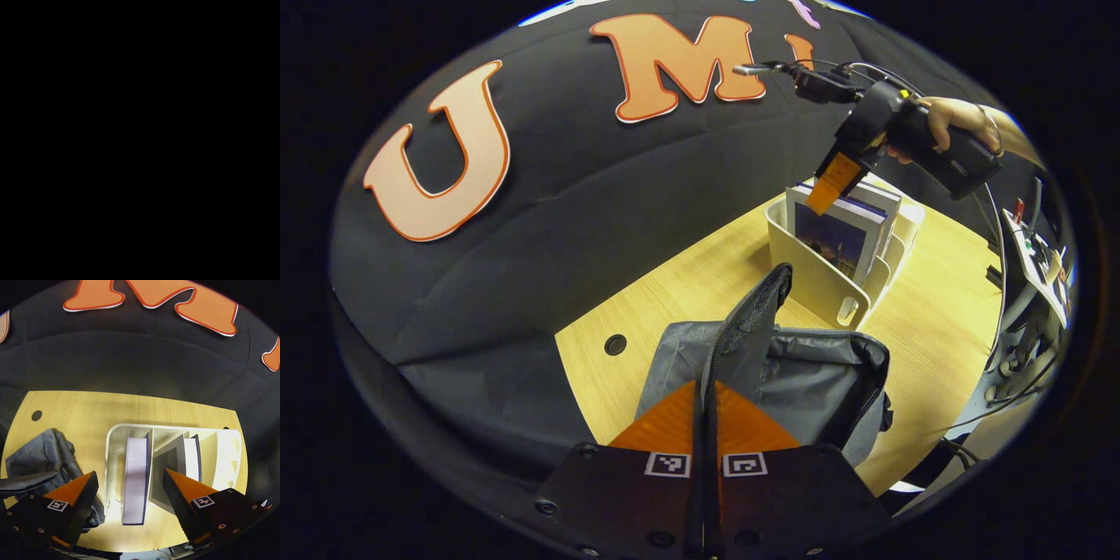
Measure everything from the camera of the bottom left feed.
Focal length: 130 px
What's the camera-distance offset of the surface at (103, 437) beyond the surface at (96, 507)? Answer in a sentence.
Answer:
Measured from the camera, the surface at (103, 437) sits behind the surface at (96, 507) by 136 mm.
What is the depth value of the surface at (80, 454)? Answer in a sentence.
Answer:
The camera depth at the surface at (80, 454) is 360 mm.
Tell me the distance from the viewpoint to the surface at (30, 410). Answer in a sentence.
Answer:
Looking through the camera, the surface at (30, 410) is about 403 mm away.
From this vantage point, how far off is the schoolbag @ (39, 454)? Answer in a sentence.
Answer:
The z-distance from the camera to the schoolbag @ (39, 454) is 297 mm.
Identify whichever of the surface at (115, 355) and the surface at (199, 341) lies farther from the camera. Answer in a sentence.
Answer:
Of the surface at (115, 355) and the surface at (199, 341), the more distant from the viewpoint is the surface at (115, 355).
Has the surface at (103, 364) got more than 700 mm of space between it and the camera? True or false?
Answer:
False
